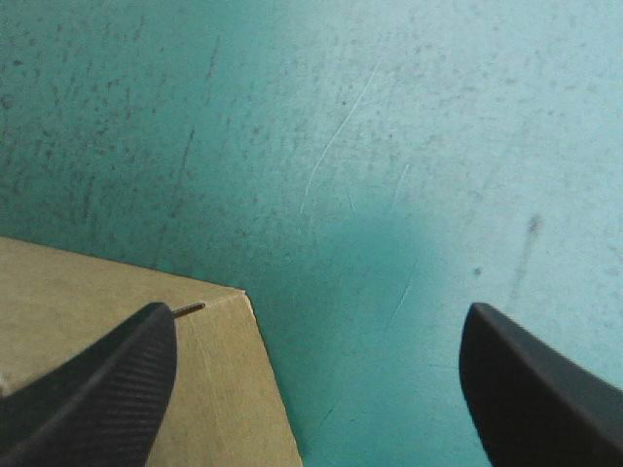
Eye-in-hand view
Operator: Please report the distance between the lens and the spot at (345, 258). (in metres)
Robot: approximately 0.268 m
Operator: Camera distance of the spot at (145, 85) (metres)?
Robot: approximately 0.282 m
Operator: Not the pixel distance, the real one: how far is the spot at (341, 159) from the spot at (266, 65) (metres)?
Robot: approximately 0.068 m
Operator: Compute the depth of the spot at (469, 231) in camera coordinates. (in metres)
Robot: approximately 0.259 m
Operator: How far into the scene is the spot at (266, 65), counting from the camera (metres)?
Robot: approximately 0.272 m
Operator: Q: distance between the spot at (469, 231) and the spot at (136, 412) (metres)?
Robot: approximately 0.202 m
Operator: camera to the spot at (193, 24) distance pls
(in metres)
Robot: approximately 0.278 m
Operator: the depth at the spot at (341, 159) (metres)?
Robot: approximately 0.267 m
